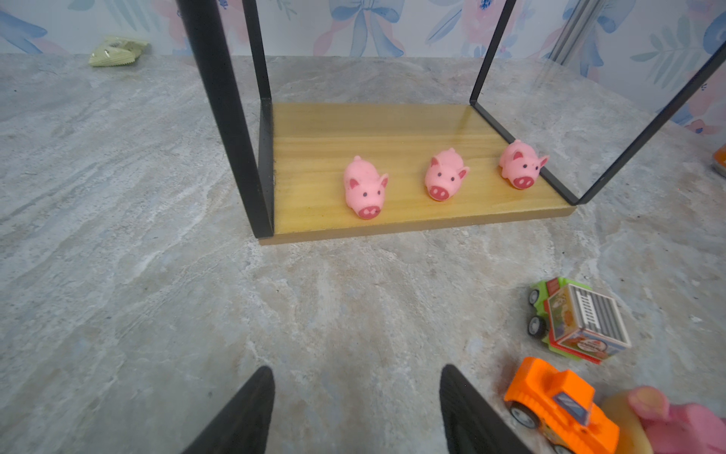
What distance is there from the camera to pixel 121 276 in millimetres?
167

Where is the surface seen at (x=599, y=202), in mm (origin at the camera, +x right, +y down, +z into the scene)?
(256, -28, 269)

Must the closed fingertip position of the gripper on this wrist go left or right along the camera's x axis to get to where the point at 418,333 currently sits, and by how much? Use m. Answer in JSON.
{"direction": "right", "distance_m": 0.040}

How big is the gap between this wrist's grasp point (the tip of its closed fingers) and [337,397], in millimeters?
55

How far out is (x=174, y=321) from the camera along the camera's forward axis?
0.501ft

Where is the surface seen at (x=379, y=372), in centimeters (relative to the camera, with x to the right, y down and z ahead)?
(1.3, 7.6, 14.7)

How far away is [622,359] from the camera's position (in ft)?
0.544

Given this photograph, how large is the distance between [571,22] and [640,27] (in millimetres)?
128

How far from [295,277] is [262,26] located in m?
0.449

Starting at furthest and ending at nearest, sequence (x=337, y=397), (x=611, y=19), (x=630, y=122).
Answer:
(x=611, y=19), (x=630, y=122), (x=337, y=397)

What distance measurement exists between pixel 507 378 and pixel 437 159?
0.508 feet

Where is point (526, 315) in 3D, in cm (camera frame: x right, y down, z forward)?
(11.8, 5.5, 17.8)

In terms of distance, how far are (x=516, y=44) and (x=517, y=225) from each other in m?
0.575

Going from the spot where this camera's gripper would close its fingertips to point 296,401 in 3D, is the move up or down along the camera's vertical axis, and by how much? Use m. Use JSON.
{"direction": "down", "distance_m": 0.033}

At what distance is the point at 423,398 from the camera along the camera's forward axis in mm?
141

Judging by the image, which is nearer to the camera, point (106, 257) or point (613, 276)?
point (106, 257)

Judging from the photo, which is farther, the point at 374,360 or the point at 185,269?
the point at 185,269

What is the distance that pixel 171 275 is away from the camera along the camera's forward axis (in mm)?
170

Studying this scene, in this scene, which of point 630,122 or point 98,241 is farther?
point 630,122

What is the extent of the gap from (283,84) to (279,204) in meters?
0.248

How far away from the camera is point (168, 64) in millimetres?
375

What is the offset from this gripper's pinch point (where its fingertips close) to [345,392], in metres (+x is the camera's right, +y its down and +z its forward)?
(-0.006, 0.031, 0.045)

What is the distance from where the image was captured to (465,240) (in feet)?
0.708

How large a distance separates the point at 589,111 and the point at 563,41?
1.019 ft

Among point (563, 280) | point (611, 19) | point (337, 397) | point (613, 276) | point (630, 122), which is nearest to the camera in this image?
point (337, 397)

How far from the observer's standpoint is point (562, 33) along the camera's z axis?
601mm

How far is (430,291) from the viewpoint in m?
0.183
